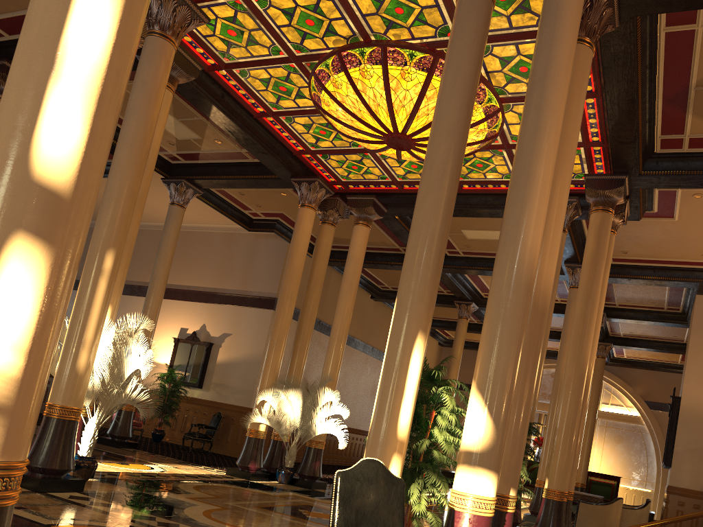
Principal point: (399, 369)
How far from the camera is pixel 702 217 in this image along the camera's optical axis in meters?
10.9

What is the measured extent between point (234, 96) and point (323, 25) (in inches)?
104

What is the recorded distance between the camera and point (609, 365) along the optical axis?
82.3ft

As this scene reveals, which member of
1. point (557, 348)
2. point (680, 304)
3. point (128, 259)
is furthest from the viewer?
point (557, 348)

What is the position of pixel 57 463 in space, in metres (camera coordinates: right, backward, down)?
(-3.67, -6.44, 1.01)

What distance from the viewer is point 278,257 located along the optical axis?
53.3ft

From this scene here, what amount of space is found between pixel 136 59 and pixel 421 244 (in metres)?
6.33

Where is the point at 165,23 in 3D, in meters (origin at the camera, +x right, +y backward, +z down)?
(-2.81, -7.03, -4.08)

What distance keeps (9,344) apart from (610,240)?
32.2 feet

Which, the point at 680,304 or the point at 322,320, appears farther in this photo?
the point at 322,320

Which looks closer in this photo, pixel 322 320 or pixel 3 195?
pixel 3 195

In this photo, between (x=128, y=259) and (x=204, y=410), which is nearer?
(x=128, y=259)

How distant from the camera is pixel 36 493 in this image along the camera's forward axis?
6182mm

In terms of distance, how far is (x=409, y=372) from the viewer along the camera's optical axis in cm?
503

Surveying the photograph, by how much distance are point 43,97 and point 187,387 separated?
608 inches

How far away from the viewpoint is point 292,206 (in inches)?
561

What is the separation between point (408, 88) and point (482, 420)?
5349mm

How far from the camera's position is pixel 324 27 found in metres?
7.61

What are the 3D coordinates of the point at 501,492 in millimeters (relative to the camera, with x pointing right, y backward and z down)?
(936, -5336, 1096)

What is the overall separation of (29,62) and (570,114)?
195 inches

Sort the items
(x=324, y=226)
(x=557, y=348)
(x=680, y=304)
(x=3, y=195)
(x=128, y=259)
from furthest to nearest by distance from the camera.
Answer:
1. (x=557, y=348)
2. (x=680, y=304)
3. (x=324, y=226)
4. (x=128, y=259)
5. (x=3, y=195)

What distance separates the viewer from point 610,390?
25172 millimetres

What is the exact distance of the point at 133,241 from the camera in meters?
8.01
